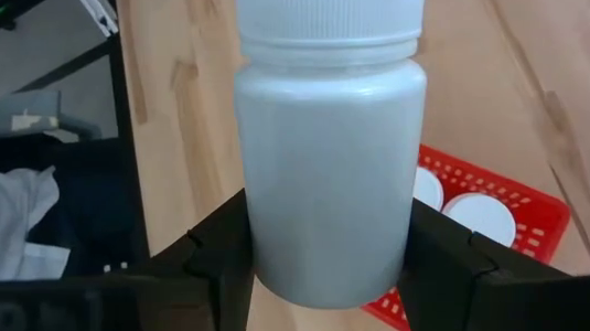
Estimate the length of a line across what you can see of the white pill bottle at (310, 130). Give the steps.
Physical span ≈ 3.6 cm
Endpoints: (238, 130), (421, 130)
Span in the image = 421 − 238 = 183 px
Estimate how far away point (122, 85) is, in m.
0.418
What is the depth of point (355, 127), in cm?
6.1
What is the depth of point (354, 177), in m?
0.065
